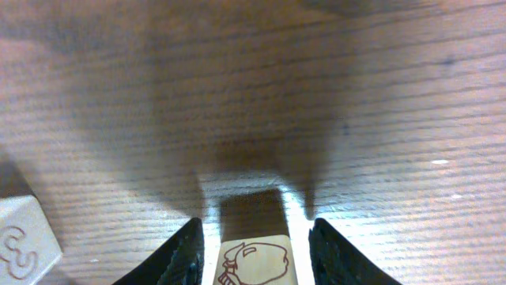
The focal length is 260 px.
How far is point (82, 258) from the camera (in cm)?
10.8
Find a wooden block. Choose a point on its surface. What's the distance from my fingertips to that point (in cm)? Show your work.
Where the fingertips would meet: at (252, 233), depth ≈ 9.5 cm
Wooden block: at (255, 260), depth ≈ 8.2 cm
Forward = object depth − fingertip depth = 8.2 − 9.5 = -1.3 cm
Right of the fingertips ≈ 0.1 cm
Down from the fingertips ≈ 0.4 cm
Straight-line distance = √(forward² + right² + down²) = √((-1.3)² + 0.1² + 0.4²) = 1.4 cm
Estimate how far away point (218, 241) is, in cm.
10.5
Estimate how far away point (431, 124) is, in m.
0.088
